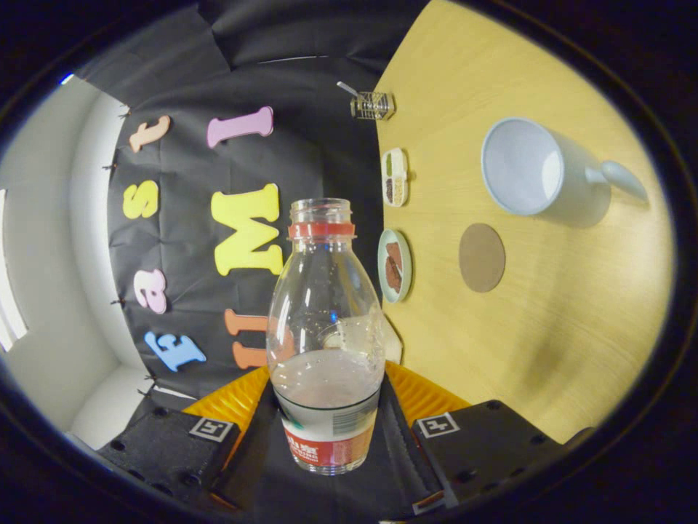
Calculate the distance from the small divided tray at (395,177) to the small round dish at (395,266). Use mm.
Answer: 256 millimetres
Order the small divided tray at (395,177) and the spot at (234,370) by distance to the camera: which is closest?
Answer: the small divided tray at (395,177)
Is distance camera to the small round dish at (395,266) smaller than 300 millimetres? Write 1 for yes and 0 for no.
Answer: 0
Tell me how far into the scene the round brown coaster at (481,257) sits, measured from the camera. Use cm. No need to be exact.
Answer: 28 centimetres
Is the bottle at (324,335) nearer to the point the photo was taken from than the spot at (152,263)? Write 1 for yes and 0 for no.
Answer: 1
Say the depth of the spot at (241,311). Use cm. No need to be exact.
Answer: 82 centimetres
